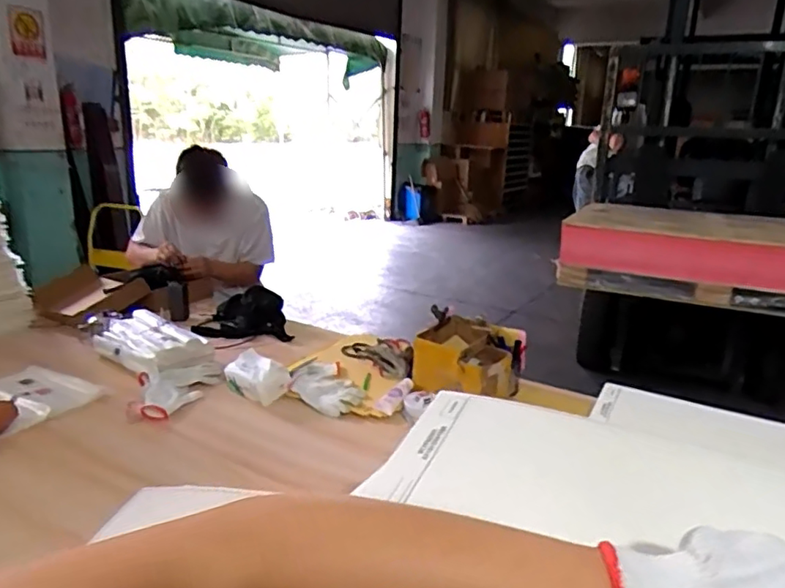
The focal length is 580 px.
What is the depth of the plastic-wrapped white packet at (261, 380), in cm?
145.5
